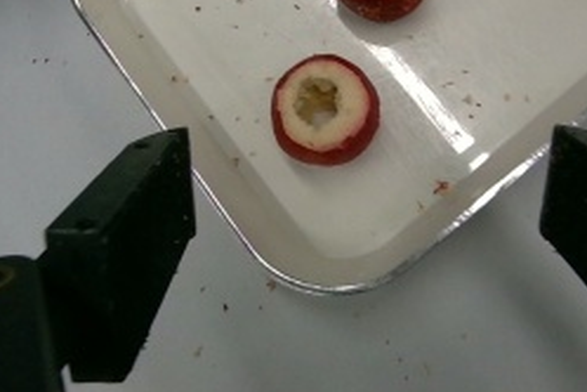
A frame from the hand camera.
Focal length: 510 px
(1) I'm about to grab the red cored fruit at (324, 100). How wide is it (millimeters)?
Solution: About 28 mm
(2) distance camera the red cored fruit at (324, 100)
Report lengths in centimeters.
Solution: About 14 cm
